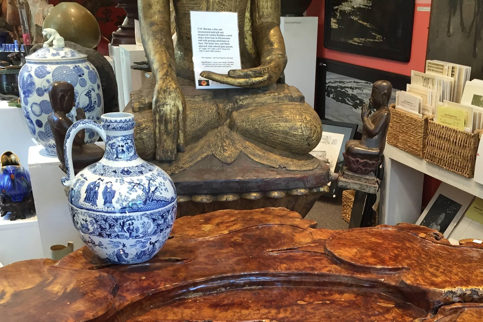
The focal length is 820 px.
Please, the length of the dark wooden attendant statue near (370,132)? Report lengths in feet. Roughly is fine. Number only.
Answer:
1
Depth of the ginger jar lid near (54,50) from the viewer? Report lengths in feet. Roughly is fine. Number only.
Answer:
10
So which is larger, the small white sign card near (214,45) or else the ginger jar lid near (54,50)?
Answer:
small white sign card
What is the true 3D distance from the wicker basket near (455,147) to the small white sign card near (214,45)? Report lengths in feet. Roughly is fine. Number only.
Answer:
3
